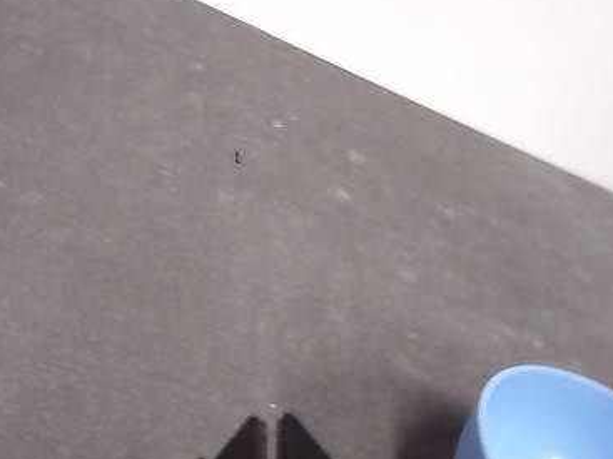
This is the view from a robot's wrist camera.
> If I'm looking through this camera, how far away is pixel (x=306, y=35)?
around 28.2 in
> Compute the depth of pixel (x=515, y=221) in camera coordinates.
around 24.4 in
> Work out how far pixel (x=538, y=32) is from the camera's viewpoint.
around 28.6 in
